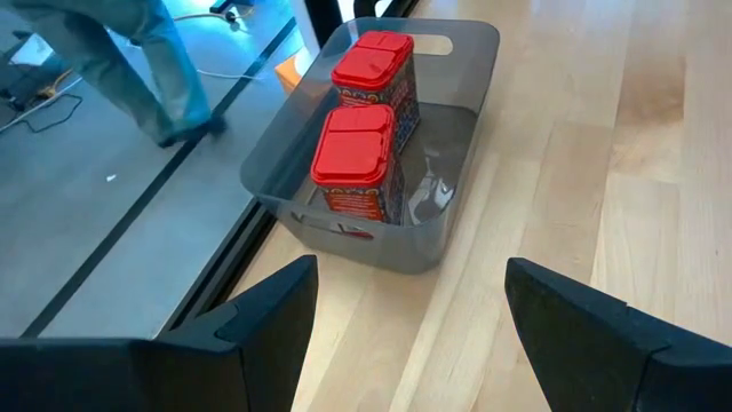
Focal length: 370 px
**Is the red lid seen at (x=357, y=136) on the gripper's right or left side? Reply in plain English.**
The red lid seen at (x=357, y=136)? left.

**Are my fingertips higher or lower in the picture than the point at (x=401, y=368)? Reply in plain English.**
In the picture, the fingertips appear higher than the point at (x=401, y=368).

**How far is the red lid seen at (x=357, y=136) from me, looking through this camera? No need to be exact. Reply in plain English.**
The depth is 9 inches.

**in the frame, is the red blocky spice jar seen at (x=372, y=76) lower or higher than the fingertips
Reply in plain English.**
The red blocky spice jar seen at (x=372, y=76) is higher in the frame.

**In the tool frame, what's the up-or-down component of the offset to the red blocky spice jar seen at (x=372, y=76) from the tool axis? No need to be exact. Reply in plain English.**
Just 2 inches up.

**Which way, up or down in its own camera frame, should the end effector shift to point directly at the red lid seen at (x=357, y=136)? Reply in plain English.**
That's a move up.

